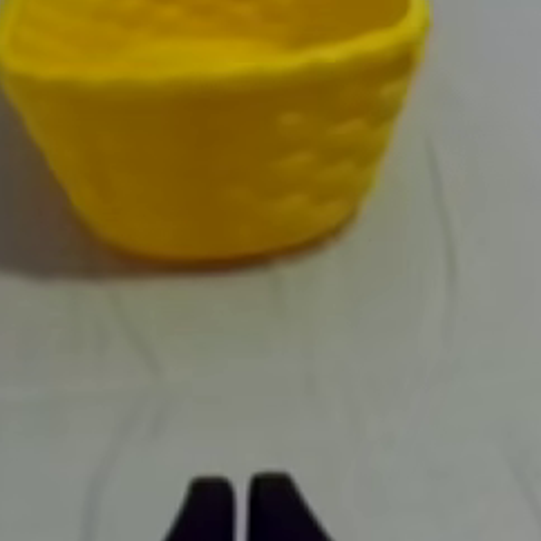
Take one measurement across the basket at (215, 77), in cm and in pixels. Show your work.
Real size ≈ 17.1 cm
Edge pixels: (3, 92), (407, 92)
Size in the image = 407 - 3 = 404 px
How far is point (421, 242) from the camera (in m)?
0.420
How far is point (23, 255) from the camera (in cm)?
42.7
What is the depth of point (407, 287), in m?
0.400
